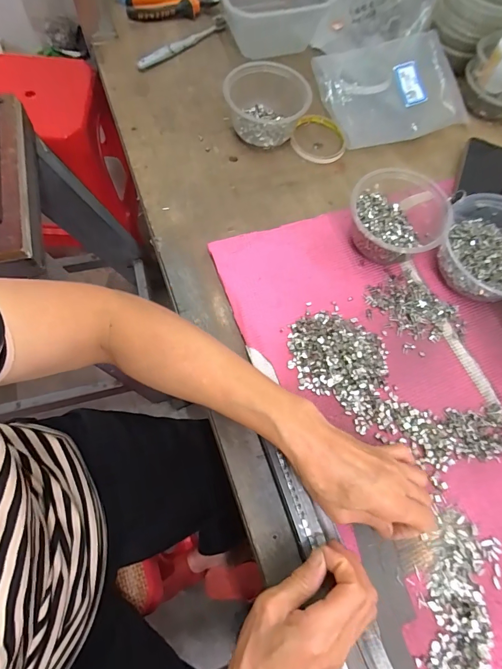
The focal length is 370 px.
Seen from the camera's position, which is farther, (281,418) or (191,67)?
(191,67)

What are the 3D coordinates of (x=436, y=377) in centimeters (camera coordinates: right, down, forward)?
(20.5, 4.8, 41.0)

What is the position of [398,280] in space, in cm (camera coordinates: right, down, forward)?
(18.0, -6.6, 45.2)

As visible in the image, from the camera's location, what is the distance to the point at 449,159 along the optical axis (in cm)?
54.5

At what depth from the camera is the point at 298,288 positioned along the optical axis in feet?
1.44

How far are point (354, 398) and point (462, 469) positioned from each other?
0.13 meters

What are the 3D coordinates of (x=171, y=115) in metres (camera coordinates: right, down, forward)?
(-0.115, -0.316, 0.533)

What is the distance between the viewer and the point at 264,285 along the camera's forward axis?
0.44 meters

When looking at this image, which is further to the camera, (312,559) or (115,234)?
(115,234)

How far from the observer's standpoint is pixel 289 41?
585 millimetres

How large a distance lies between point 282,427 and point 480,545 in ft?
0.76

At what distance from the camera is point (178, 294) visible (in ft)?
1.42

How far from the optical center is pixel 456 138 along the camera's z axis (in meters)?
0.55

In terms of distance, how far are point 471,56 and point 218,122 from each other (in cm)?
41.0

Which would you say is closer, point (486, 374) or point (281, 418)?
point (281, 418)

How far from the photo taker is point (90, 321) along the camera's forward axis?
303mm

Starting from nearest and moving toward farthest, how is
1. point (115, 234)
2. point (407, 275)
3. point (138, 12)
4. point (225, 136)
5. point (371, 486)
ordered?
point (371, 486) < point (407, 275) < point (225, 136) < point (138, 12) < point (115, 234)

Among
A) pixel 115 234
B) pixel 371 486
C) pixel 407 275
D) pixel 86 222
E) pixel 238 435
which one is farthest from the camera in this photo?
pixel 115 234

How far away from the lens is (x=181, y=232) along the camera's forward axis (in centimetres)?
46.4

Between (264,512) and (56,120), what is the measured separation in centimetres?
93.4

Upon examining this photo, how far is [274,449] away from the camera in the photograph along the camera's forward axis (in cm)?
35.3

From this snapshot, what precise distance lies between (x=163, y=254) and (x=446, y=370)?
1.171ft

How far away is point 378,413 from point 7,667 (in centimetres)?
35.5
